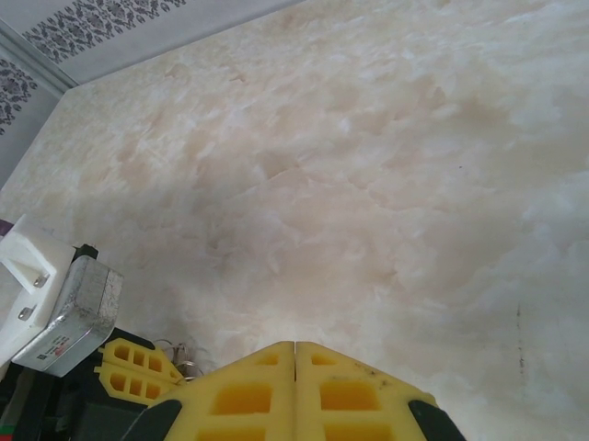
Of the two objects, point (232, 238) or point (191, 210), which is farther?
point (191, 210)

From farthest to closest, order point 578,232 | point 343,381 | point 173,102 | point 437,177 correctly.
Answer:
point 173,102
point 437,177
point 578,232
point 343,381

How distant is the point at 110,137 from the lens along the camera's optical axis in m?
0.523

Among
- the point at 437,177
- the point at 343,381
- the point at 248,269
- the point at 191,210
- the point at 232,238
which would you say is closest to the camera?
the point at 343,381

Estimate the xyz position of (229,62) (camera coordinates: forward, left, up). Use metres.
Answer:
(0.455, 0.082, 0.204)

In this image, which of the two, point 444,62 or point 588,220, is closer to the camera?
point 588,220

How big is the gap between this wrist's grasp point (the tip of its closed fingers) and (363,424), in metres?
0.037

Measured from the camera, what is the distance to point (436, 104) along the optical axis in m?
0.269

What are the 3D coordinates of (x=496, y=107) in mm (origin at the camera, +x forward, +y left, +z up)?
(243, -137, 79)

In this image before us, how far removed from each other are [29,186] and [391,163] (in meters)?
0.598

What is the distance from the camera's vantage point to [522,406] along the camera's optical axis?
0.164 meters

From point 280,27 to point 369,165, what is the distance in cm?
26.7

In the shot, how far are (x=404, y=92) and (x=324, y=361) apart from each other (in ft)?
0.865

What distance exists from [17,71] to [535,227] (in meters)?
0.907

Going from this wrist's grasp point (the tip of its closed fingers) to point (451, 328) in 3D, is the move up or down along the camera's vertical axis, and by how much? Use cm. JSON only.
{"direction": "down", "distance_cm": 2.1}

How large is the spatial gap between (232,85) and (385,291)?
12.42 inches

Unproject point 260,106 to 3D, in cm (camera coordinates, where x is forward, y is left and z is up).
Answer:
(37.7, 3.5, 12.3)

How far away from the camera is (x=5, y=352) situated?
0.500ft

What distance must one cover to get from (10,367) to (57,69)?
773 mm

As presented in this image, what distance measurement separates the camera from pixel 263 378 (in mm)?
71

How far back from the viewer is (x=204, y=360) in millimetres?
259

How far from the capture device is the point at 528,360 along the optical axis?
171mm

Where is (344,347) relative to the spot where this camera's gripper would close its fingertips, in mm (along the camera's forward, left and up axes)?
(123, -29, -38)

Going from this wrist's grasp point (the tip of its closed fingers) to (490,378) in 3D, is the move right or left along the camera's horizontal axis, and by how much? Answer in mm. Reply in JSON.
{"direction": "right", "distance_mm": 95}

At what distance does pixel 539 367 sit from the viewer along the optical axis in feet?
0.550

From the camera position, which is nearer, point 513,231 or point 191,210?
point 513,231

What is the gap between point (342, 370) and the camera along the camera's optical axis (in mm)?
74
